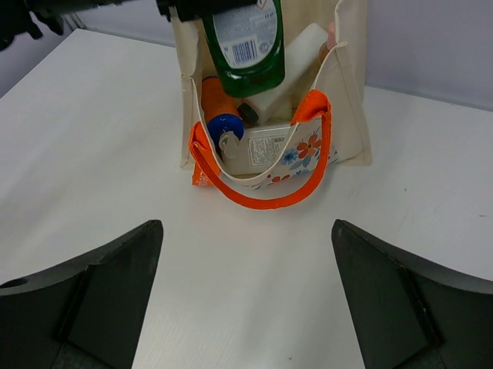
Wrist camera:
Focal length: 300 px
Q1. distance from camera to the green bottle at (x=246, y=46), in meters? A rough figure will do. Digits only.
A1. 0.33

Q2. Check whether the distance from the camera to pixel (x=127, y=12) is below 1.3 meters. Yes or no?
A2. yes

Q3. What's the length of the vector from the white table at (x=116, y=138) to the bag at (x=350, y=92), in meters? A rough figure will do. Digits only.
A3. 0.48

Q4. Is the bag at (x=350, y=92) or is pixel (x=151, y=176) the farther one from the camera?
A4. pixel (x=151, y=176)

